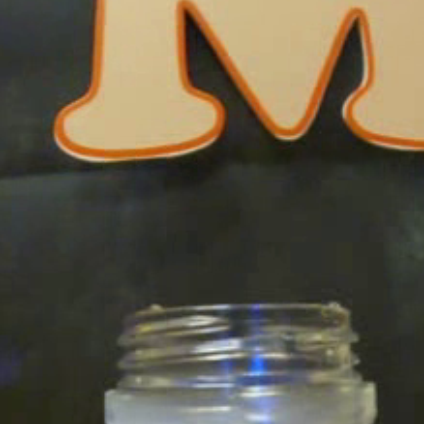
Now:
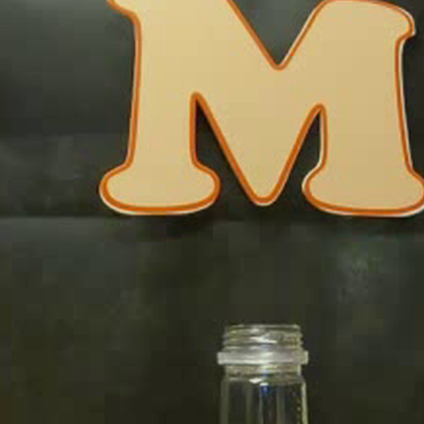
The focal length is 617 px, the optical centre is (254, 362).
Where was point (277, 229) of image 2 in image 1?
[310, 173]
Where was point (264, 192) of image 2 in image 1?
[288, 122]
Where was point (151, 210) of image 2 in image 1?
[131, 154]
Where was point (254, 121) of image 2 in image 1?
[267, 31]
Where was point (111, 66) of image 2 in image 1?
out of view
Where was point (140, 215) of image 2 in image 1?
[116, 163]
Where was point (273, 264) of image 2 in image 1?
[307, 220]
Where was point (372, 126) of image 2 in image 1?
out of view
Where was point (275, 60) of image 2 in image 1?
out of view
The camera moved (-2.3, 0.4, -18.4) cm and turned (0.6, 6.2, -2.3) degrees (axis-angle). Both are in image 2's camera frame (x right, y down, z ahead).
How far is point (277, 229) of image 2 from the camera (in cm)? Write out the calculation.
Match in image 1: (310, 173)
Lens distortion: too large to triangulate
Estimated depth ~ 61.5 cm
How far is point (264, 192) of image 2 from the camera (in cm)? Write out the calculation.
Match in image 1: (288, 122)
Lens distortion: too large to triangulate
Estimated depth ~ 60.1 cm
